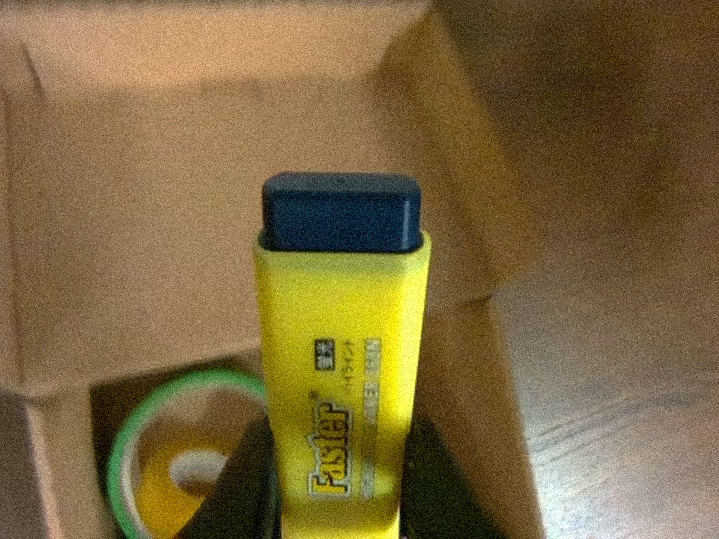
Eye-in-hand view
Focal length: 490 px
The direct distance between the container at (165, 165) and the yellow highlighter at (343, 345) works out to 16.8 centimetres.
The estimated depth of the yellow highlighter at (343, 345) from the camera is 7.6 centimetres.
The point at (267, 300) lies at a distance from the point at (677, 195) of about 43.0 centimetres.
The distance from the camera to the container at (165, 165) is 21.0 centimetres.
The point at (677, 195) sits 40.0 centimetres from the camera.
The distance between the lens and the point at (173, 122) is 21.9 centimetres.
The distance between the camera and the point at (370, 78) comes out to 25.1 centimetres.
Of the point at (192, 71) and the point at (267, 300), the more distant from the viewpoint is the point at (192, 71).
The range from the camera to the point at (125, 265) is 19.0 centimetres.
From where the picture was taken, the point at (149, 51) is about 20.9 centimetres away.
